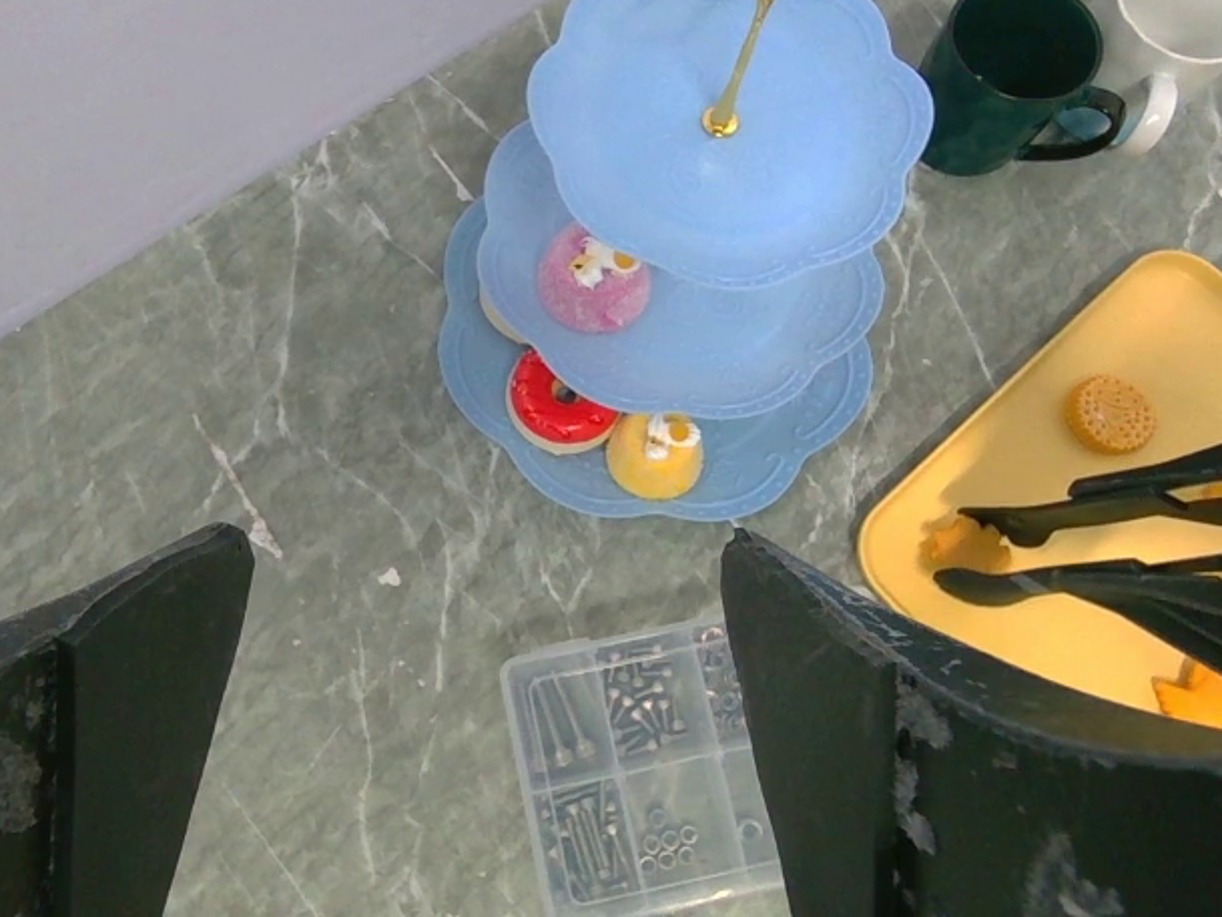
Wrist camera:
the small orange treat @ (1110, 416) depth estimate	20.2 in
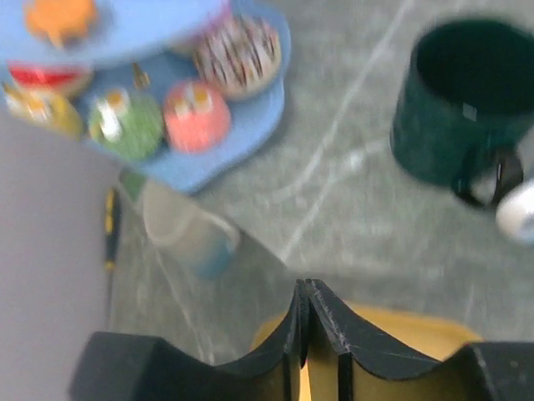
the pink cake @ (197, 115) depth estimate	12.4 in
